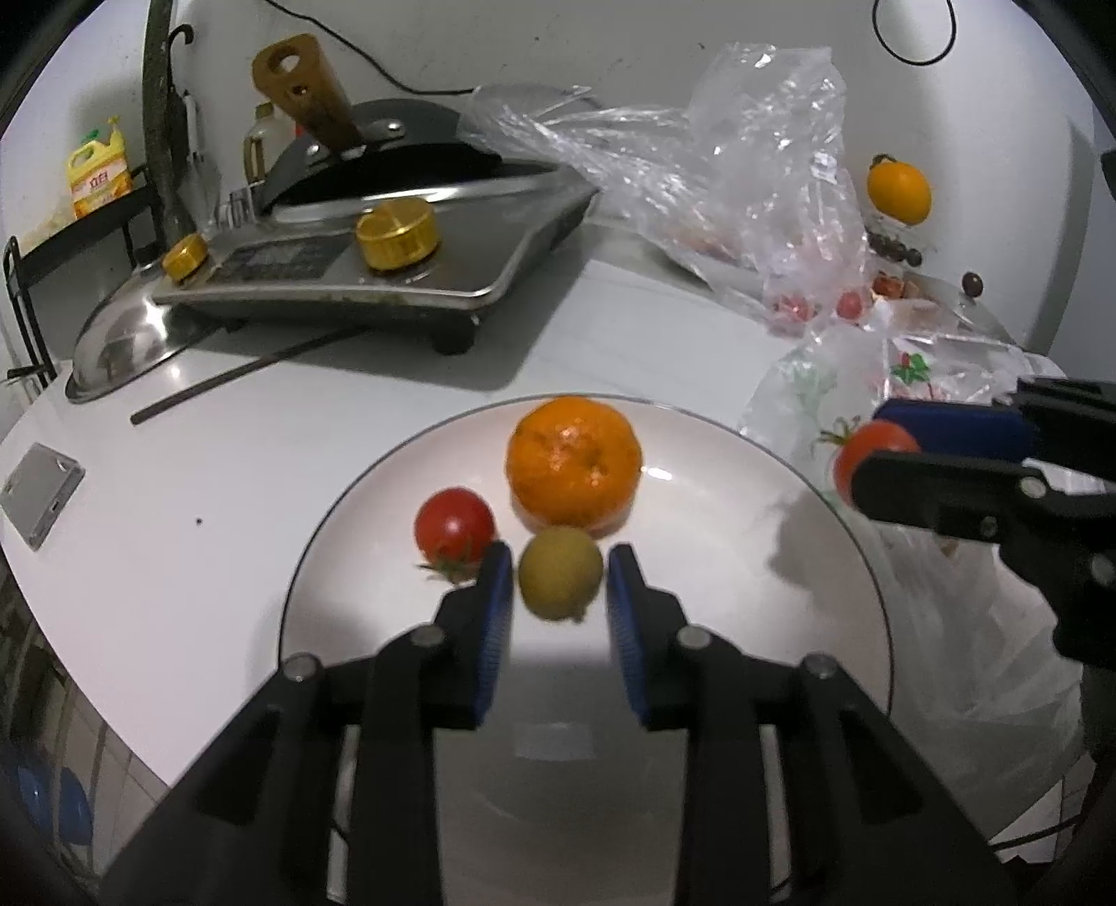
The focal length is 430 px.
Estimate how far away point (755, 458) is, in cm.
14.8
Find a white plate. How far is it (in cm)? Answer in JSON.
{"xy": [733, 530], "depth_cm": 14.8}
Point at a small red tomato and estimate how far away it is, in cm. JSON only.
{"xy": [454, 526], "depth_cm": 12.2}
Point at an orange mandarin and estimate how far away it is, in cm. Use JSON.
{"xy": [575, 461], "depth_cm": 12.6}
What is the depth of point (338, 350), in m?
0.254
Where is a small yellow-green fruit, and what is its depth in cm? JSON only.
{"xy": [559, 582], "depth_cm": 11.0}
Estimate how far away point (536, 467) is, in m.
0.127
